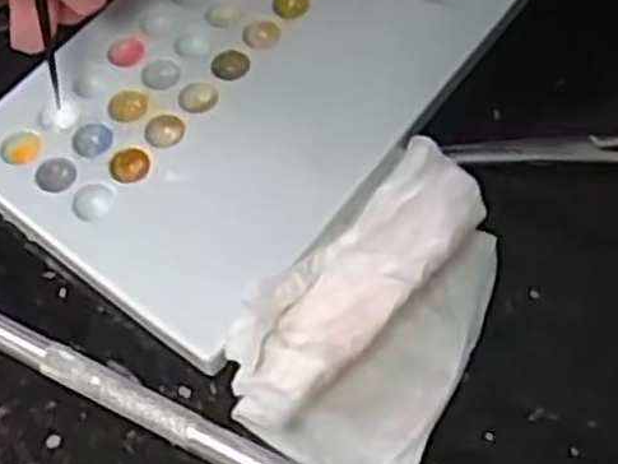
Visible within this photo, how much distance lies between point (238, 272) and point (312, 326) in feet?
0.075

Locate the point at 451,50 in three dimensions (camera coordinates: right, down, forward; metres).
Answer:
(0.039, -0.050, 0.261)

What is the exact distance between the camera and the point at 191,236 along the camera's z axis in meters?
0.233

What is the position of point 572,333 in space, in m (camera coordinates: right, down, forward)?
(0.063, 0.024, 0.233)

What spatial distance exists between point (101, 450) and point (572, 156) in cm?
14.0

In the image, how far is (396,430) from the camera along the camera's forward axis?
0.716 feet

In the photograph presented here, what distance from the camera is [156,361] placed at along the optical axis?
0.745 feet

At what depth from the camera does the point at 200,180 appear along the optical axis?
9.54 inches

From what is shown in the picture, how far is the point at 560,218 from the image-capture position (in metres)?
0.245

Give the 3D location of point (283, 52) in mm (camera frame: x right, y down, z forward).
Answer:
(-7, -50, 261)

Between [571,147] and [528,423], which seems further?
[571,147]

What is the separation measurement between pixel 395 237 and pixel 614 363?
5.9 cm

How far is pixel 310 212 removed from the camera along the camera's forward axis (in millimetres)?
239

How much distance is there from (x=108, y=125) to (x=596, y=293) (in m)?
0.131

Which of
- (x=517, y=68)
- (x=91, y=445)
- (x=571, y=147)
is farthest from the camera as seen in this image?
(x=517, y=68)

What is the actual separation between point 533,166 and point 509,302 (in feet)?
0.127

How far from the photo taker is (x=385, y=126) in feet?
0.829

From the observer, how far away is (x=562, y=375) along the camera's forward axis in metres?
0.228

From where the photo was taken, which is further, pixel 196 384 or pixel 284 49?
pixel 284 49

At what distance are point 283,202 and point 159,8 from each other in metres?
0.073

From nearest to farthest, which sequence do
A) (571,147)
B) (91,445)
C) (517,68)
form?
(91,445)
(571,147)
(517,68)

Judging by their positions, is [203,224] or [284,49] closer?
[203,224]

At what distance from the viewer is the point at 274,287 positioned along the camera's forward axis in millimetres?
223
